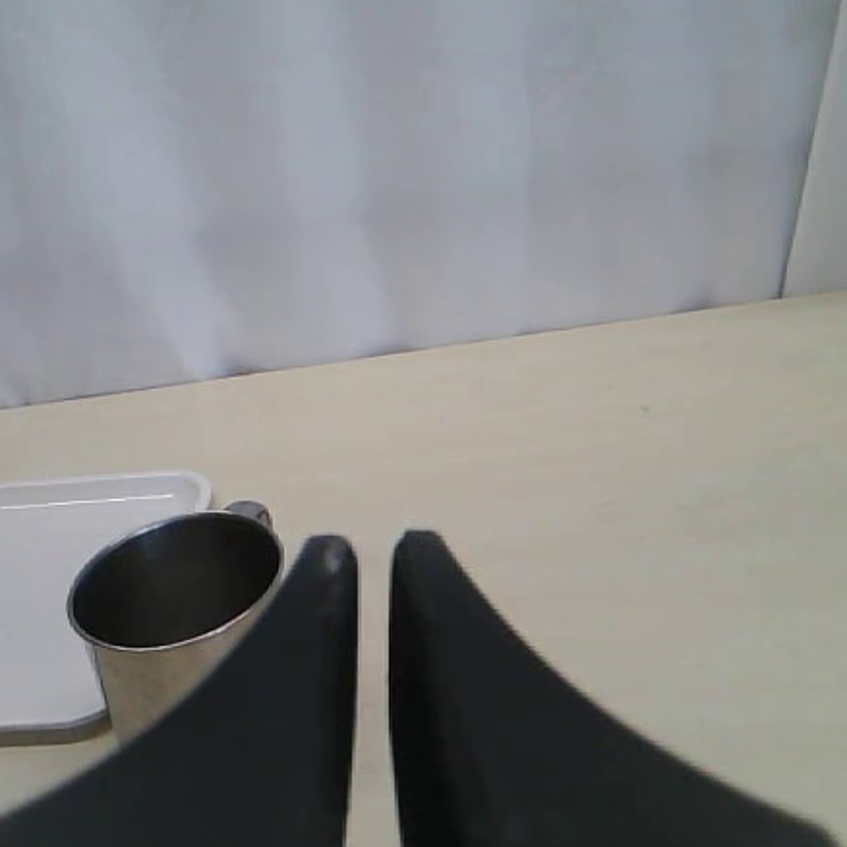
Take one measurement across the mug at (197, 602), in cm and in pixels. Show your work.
Actual size ≈ 7.8 cm
Endpoints: (92, 655), (283, 560)
Size in pixels = √((283 - 92)² + (655 - 560)²) = 213 px
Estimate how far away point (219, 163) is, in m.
0.656
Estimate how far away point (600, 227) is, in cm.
69.1
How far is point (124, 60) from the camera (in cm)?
62.2
